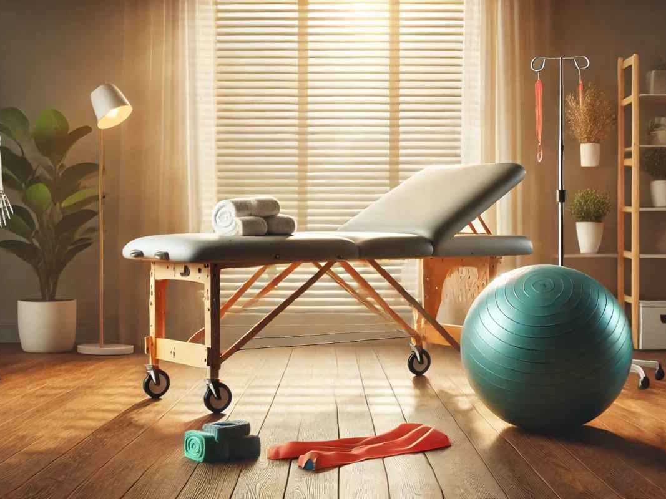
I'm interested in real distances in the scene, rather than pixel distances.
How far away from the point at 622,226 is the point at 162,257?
245 centimetres

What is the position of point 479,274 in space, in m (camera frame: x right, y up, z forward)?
(0.58, -0.10, 3.03)

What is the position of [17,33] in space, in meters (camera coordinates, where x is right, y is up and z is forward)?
(-1.64, 1.12, 3.96)

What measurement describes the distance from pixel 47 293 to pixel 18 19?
1.45 m

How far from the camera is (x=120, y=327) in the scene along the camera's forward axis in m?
3.82

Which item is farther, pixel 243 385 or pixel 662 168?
pixel 662 168

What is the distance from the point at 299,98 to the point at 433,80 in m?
0.71

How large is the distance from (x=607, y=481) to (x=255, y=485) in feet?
2.54

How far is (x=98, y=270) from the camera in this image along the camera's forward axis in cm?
400

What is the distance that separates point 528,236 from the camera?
12.6ft

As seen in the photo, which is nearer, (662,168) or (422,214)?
(422,214)

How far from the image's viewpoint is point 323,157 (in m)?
3.99

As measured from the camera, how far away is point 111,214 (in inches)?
157

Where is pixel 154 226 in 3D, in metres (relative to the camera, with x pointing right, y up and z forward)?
(-0.90, 0.12, 3.83)

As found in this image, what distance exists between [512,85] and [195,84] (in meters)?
1.60

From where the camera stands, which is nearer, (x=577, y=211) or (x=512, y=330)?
(x=512, y=330)

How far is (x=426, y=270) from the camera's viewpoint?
3132mm

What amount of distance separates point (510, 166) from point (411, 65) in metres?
1.35

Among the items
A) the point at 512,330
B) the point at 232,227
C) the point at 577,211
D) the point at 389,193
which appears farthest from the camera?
the point at 577,211

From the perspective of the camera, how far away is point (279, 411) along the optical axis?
240 centimetres

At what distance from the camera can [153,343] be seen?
2.64 meters

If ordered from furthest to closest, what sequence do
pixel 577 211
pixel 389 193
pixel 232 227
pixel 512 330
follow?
1. pixel 577 211
2. pixel 389 193
3. pixel 232 227
4. pixel 512 330

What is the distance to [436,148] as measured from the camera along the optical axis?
3997mm
